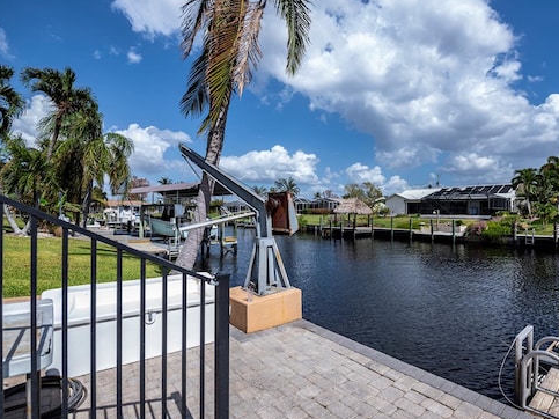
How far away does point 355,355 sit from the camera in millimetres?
4453

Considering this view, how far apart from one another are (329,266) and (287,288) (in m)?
12.7

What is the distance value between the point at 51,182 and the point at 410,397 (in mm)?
16592

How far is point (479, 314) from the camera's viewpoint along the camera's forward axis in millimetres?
9628

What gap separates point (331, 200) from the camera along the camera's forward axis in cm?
6434

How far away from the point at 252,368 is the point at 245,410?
2.77ft

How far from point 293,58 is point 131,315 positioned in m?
5.99

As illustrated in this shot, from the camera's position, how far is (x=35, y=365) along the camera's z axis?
161 cm

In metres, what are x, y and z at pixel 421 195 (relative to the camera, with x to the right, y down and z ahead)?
(21.47, -2.13, 50.47)

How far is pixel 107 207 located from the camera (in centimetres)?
5144

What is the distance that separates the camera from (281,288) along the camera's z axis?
590cm

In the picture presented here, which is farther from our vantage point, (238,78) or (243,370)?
(238,78)

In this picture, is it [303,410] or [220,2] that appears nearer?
[303,410]

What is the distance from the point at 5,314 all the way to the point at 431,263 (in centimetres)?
1892

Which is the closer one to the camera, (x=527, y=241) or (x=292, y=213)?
(x=292, y=213)

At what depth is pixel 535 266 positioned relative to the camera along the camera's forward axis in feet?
53.0

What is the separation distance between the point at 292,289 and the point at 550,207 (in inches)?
1343

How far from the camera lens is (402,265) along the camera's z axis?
17.8 meters

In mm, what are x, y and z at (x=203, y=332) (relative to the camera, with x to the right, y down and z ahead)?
(-462, 758, 2132)

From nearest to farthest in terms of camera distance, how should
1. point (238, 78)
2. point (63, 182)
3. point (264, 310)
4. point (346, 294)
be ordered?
point (264, 310) < point (238, 78) < point (346, 294) < point (63, 182)

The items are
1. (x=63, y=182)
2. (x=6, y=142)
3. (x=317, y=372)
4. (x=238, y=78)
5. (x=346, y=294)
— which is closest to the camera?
(x=317, y=372)

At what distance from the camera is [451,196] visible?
4246 centimetres

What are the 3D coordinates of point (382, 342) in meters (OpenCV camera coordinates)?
(2.44, 3.12, 7.89)
